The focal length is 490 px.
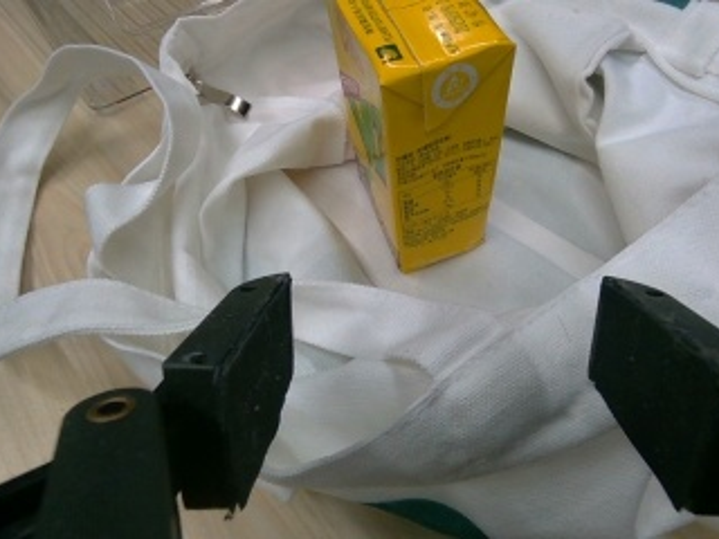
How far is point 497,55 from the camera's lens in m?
0.134

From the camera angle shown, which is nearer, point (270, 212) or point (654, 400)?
point (654, 400)

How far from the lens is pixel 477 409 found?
0.376 ft

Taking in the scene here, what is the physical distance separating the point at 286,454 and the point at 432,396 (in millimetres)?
48

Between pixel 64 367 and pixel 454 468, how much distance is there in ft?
0.545

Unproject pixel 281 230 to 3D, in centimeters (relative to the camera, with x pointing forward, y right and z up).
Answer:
(21.9, -3.4, 1.7)

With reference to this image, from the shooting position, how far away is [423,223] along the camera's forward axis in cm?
18.8

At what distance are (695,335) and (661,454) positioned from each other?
0.76 inches

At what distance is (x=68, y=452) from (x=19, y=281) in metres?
0.202

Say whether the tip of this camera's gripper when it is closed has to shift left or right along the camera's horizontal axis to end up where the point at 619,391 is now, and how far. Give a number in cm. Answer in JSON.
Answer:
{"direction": "right", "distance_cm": 2.9}

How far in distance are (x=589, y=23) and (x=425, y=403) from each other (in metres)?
0.197

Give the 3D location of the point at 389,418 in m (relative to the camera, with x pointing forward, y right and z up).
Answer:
(0.125, 0.008, -0.038)

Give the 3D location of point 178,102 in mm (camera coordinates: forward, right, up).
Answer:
(201, -72, 67)

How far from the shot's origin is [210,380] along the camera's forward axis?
0.066m

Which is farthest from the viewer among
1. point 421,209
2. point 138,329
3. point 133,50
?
point 133,50

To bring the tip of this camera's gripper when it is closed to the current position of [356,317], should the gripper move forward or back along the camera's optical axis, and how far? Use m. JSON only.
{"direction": "forward", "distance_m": 0.042}

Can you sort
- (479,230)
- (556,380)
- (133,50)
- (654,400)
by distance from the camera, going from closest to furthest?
1. (654,400)
2. (556,380)
3. (479,230)
4. (133,50)

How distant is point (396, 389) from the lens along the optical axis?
0.408ft

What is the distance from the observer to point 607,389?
0.087 m

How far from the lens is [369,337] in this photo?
14.4cm

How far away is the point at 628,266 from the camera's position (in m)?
0.127

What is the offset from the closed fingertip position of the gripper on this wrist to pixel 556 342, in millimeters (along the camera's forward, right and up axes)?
(8, 32, -12)

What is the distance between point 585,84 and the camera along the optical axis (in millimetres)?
203

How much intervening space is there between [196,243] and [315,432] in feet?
0.317

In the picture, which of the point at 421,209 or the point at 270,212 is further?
the point at 270,212

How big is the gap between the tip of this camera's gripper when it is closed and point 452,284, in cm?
10.4

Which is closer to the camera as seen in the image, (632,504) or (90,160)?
(632,504)
